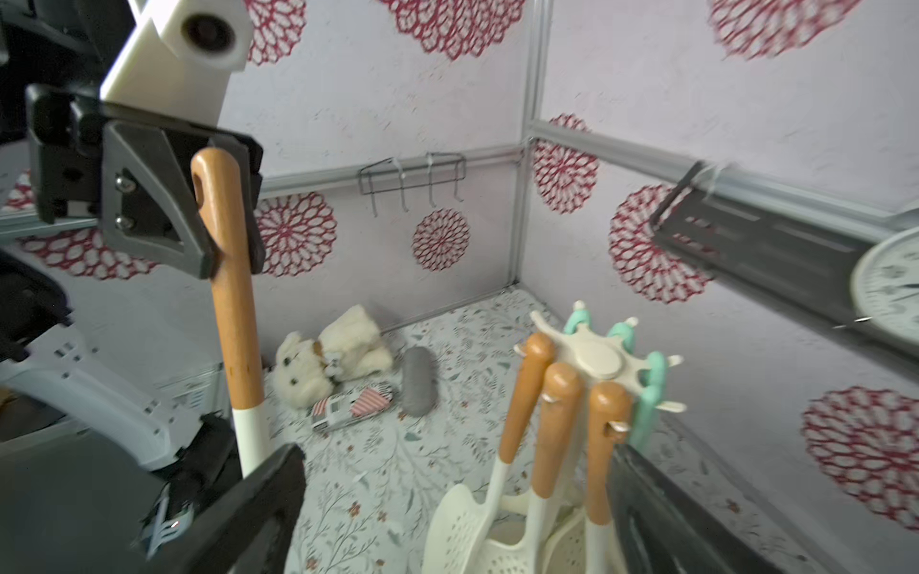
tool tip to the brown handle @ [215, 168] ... 6.2 inches.
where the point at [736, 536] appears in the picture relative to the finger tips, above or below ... Below.
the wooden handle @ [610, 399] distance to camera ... 6.8 inches.
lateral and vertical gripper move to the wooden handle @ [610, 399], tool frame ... Right by 3.2 inches; down by 1.7 inches.
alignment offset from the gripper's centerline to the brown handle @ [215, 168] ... Left by 4.4 inches; up by 2.6 inches.
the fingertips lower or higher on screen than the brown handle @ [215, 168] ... Lower.
